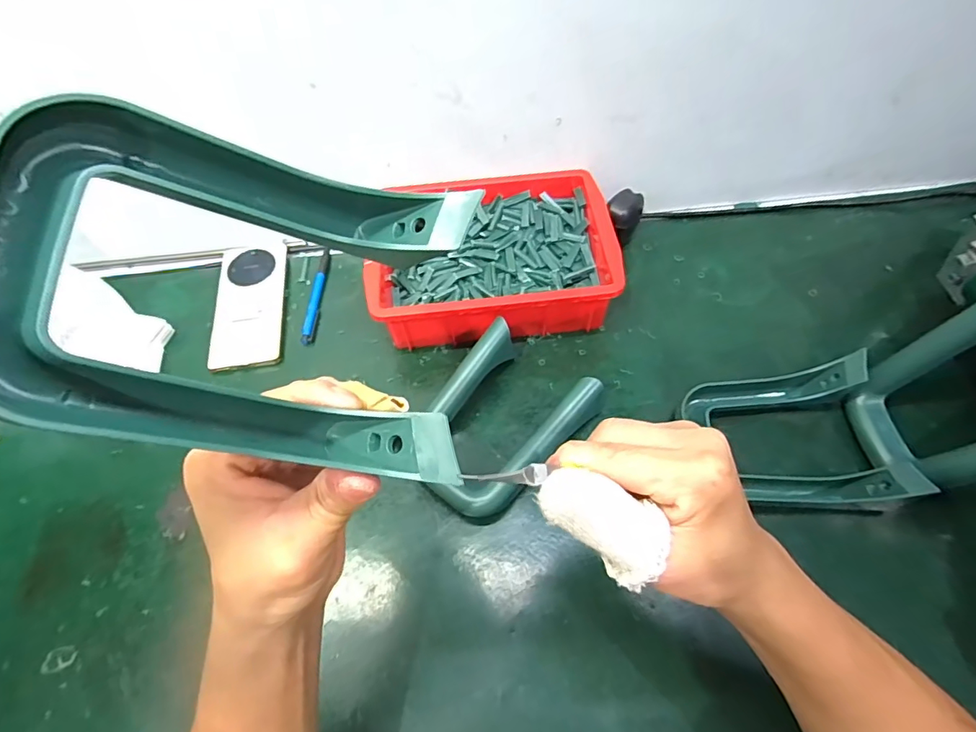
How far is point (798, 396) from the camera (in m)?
0.399
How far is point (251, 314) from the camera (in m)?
0.542
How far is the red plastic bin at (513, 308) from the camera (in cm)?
53.9
